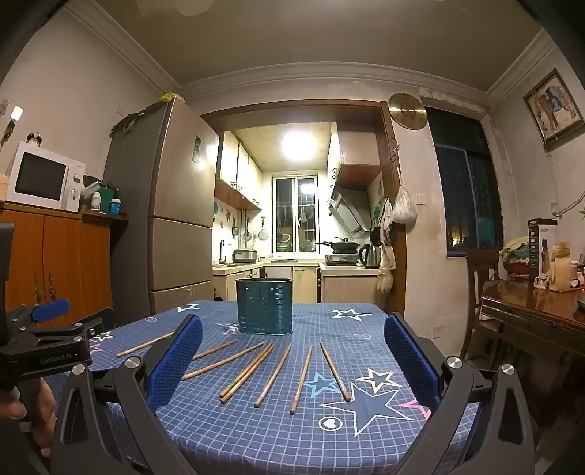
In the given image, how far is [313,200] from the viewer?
12.634ft

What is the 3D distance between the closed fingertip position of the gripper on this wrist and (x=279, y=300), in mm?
431

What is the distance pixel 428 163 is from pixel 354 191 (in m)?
1.029

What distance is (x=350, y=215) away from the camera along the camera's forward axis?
262.2cm

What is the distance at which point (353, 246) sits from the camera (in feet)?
7.736

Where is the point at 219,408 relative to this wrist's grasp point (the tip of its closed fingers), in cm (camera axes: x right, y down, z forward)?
(-9.7, 17.7, 10.4)

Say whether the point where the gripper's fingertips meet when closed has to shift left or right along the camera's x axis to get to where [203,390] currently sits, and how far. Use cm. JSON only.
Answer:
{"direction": "left", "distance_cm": 13.5}

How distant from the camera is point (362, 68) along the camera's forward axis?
56.68 inches

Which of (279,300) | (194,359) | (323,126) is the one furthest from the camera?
(323,126)

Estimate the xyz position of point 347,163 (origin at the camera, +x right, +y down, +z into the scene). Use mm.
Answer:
(475, -718, 1778)

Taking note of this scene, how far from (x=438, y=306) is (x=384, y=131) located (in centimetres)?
140.5

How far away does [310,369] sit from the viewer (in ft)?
1.175

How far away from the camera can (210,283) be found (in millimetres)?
1422

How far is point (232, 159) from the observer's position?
7.812ft

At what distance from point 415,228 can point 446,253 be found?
0.328 meters

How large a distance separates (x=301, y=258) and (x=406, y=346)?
372.6cm

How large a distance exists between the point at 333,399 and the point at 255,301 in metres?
0.343

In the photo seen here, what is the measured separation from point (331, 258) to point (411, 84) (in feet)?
6.434

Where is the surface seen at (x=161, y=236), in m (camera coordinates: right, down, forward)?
(-0.634, -0.058, 0.963)

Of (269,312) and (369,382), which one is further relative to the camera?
(269,312)

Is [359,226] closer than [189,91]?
No

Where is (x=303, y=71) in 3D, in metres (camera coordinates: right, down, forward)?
(0.099, -1.526, 1.498)

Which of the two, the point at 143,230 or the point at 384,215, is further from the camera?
the point at 384,215

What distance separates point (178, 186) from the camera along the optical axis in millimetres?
1075

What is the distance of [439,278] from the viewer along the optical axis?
1.385 m

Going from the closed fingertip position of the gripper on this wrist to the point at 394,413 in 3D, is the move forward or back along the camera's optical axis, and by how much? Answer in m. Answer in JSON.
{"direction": "forward", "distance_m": 0.075}

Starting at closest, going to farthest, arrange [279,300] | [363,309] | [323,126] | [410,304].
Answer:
[279,300], [363,309], [410,304], [323,126]
